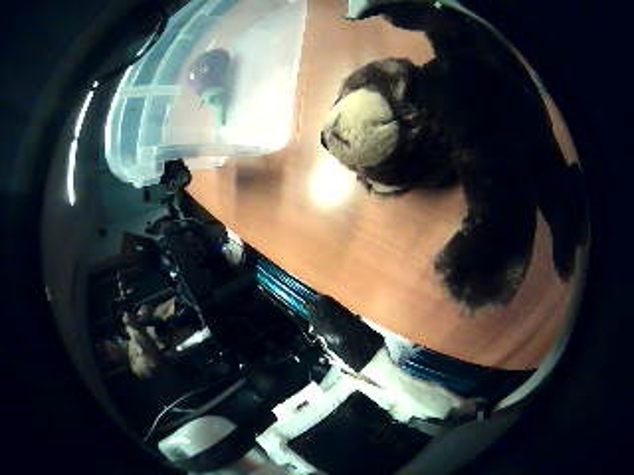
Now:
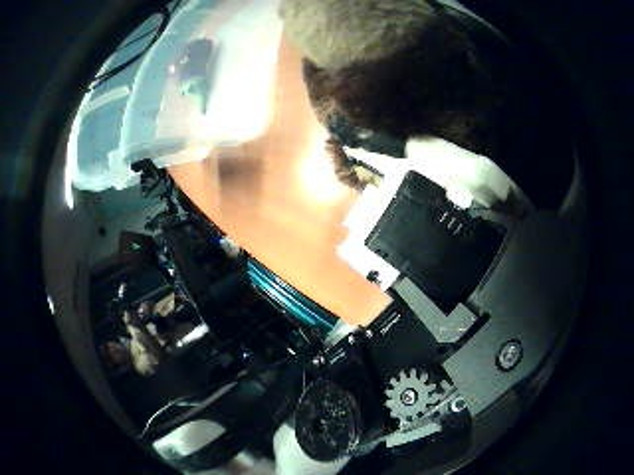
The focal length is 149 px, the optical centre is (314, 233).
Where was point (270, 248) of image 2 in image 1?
[284, 248]
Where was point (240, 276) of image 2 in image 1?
[247, 279]
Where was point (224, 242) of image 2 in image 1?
[226, 249]
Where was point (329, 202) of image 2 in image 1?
[341, 206]
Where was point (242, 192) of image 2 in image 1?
[260, 198]
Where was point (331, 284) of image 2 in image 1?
[341, 277]
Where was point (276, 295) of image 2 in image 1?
[283, 296]
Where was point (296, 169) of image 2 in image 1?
[313, 179]
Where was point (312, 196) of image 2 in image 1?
[326, 201]
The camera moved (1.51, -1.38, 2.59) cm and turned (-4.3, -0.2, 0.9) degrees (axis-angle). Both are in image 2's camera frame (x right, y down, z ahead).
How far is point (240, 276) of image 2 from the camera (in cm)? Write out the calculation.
Same point in image 1: (247, 279)
Lens distortion: too large to triangulate
Depth ~ 59.9 cm
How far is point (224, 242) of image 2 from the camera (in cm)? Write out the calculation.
Same point in image 1: (226, 249)
Lens distortion: too large to triangulate
Depth ~ 121.8 cm
